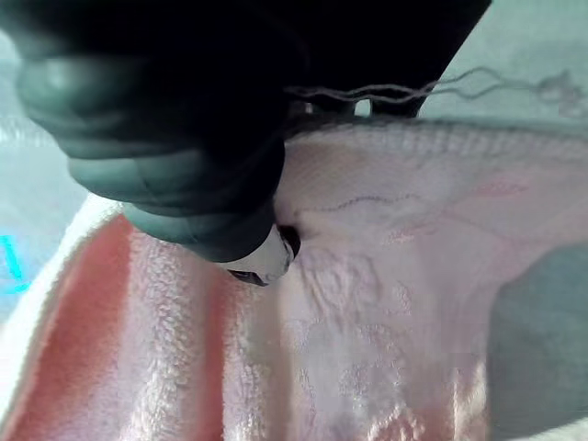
The surface at (79, 209) has a depth from the camera of 0.125 m.
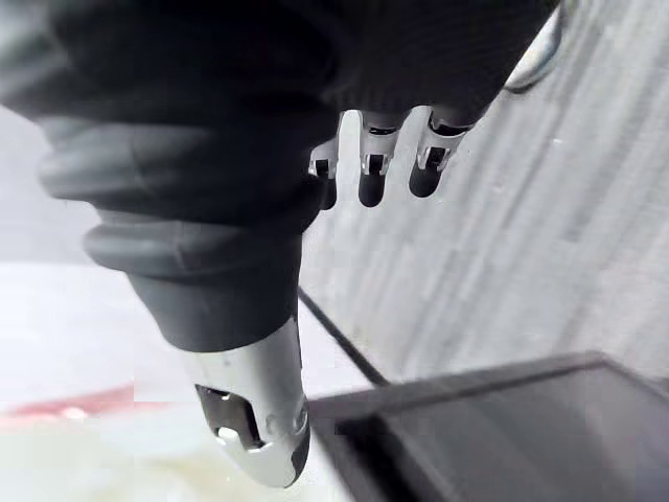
The surface at (297, 379) has a depth from the camera of 0.079 m.
